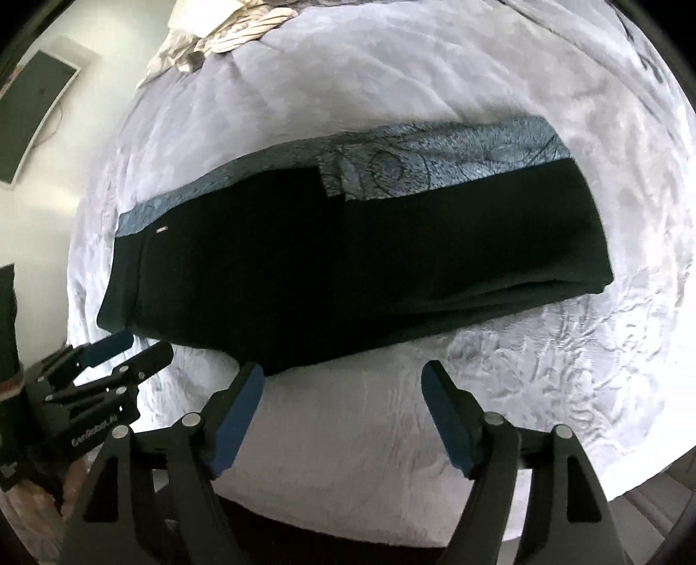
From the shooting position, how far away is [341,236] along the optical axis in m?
0.205

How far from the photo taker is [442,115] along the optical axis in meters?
0.207

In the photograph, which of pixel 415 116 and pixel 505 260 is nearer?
pixel 505 260

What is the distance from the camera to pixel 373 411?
0.194 m

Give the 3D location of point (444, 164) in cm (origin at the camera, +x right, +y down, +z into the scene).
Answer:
(8.0, -10.1, 18.3)

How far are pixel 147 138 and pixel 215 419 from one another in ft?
1.822

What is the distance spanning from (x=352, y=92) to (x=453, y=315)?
0.822 feet

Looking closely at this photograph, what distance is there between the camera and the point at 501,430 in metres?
0.064

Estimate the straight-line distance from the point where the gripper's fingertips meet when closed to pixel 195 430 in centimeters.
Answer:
7.9

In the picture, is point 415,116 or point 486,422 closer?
point 486,422

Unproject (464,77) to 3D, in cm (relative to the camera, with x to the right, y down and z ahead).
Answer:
(13.5, -24.0, 20.2)

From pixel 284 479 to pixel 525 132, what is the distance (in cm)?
37.4

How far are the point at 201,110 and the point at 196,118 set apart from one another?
0.017 m

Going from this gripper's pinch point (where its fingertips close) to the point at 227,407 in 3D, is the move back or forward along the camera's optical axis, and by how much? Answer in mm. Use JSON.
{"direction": "back", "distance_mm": 50}

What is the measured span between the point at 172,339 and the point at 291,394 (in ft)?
0.504

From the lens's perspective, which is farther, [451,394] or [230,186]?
[230,186]

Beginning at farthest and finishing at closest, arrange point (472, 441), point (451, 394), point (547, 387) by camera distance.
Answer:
point (547, 387) → point (451, 394) → point (472, 441)

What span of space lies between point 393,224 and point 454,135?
0.323 feet

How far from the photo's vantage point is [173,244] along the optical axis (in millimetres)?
263

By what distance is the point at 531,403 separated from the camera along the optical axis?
15.8cm

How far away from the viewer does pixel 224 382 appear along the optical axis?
0.232 meters

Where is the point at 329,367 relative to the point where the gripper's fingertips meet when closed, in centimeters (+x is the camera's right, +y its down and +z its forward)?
(-1.2, 2.5, 8.4)

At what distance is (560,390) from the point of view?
153mm

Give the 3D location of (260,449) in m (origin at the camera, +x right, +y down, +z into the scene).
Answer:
(-0.077, 0.147, 0.209)

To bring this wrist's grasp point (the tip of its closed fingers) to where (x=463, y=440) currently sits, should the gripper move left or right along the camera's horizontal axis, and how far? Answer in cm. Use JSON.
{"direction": "right", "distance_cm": 3.5}

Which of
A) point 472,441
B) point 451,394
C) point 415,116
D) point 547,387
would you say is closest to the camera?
point 472,441

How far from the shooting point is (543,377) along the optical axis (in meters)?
0.161
